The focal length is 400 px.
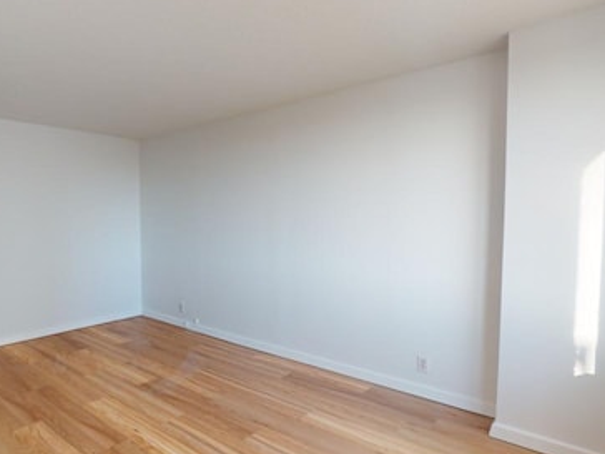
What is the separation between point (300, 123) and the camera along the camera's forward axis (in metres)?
3.65

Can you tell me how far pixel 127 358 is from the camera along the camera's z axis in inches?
141

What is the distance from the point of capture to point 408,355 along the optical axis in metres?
3.11

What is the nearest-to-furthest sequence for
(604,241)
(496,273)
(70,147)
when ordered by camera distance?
(604,241), (496,273), (70,147)

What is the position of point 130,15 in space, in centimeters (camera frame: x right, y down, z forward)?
(-88, -107, 198)

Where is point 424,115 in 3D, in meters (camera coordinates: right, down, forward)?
(0.83, -0.78, 3.00)

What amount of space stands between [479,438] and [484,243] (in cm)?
119

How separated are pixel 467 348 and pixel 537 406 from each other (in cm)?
53

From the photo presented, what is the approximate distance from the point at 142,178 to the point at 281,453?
4011 mm

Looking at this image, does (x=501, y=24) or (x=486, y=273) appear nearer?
(x=501, y=24)

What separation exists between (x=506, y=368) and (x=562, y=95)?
5.06 feet

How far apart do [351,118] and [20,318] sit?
12.9ft

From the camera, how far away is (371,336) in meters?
3.28

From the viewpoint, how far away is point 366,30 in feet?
7.67

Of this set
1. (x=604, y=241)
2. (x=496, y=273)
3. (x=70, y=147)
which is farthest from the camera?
(x=70, y=147)

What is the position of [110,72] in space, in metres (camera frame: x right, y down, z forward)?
(-1.37, -1.08, 2.72)

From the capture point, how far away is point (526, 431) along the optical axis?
2.44 meters

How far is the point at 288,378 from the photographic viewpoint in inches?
130

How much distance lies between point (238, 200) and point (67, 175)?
2094mm

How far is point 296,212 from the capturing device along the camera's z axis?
369 cm

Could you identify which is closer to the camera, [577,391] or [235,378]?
[577,391]

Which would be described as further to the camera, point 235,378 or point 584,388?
point 235,378

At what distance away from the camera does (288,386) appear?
314cm
